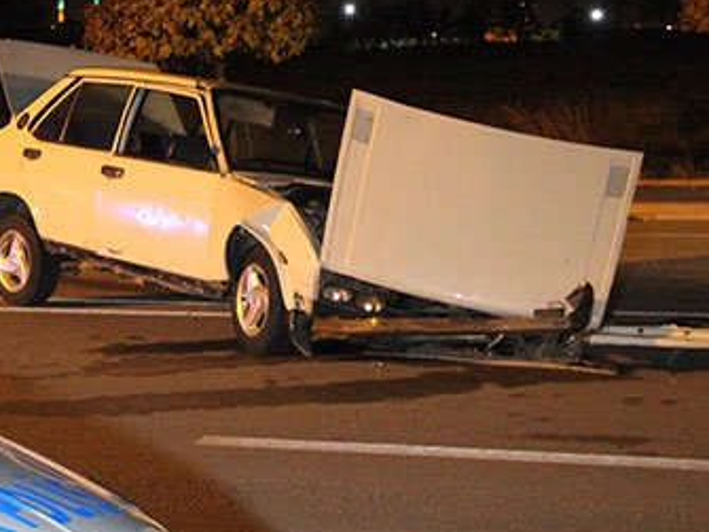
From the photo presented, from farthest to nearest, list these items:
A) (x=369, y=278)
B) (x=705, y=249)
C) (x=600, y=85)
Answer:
(x=600, y=85)
(x=705, y=249)
(x=369, y=278)

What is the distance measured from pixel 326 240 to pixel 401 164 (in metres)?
0.62

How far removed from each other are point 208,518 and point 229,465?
943 mm

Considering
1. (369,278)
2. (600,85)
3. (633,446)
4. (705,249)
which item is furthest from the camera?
(600,85)

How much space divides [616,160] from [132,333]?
3.59 metres

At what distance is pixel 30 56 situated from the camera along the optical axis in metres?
13.9

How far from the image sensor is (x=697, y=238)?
17950mm

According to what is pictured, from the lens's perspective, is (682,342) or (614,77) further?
(614,77)

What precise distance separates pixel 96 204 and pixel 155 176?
62cm

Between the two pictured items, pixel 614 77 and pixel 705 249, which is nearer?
pixel 705 249

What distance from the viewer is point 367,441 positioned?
27.8ft

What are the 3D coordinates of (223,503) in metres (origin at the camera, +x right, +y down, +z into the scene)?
(-0.56, 1.02, 7.28)

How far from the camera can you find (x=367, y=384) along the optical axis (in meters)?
9.90

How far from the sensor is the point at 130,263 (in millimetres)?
11704

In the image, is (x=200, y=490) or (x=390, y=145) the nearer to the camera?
(x=200, y=490)

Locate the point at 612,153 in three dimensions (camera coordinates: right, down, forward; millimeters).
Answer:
(1510, -657, 10036)

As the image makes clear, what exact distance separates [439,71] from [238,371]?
56742 mm

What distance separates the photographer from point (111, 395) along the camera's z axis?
9.56m

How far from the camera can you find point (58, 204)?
12.1m

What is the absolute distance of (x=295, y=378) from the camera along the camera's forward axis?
396 inches

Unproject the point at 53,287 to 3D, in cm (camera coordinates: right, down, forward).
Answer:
(-226, 16, 1266)

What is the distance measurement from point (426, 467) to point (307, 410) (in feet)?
4.43

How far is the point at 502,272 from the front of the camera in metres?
10.1
